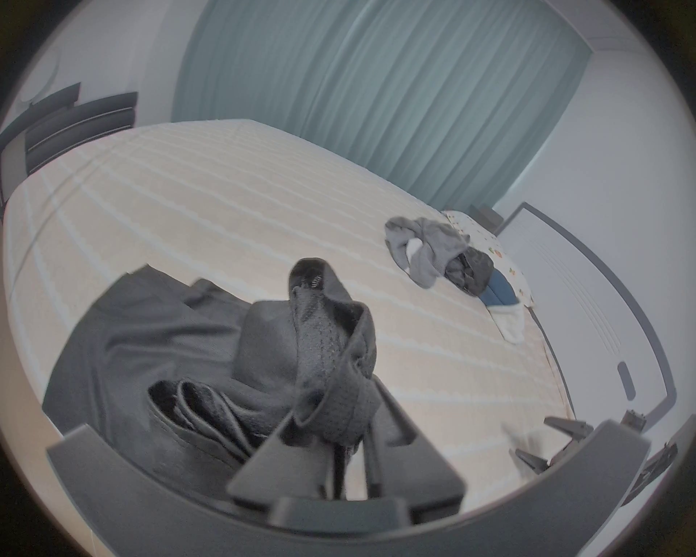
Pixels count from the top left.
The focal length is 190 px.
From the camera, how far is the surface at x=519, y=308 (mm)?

About 407 millimetres.

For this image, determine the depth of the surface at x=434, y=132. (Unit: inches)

Somewhere near 43.0 inches.

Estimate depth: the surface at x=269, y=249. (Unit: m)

That's 0.271 metres.

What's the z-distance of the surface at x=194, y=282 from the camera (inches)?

Around 6.7 inches.

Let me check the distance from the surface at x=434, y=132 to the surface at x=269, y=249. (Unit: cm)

Somewhere around 152.9 centimetres.

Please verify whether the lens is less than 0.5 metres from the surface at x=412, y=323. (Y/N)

Y

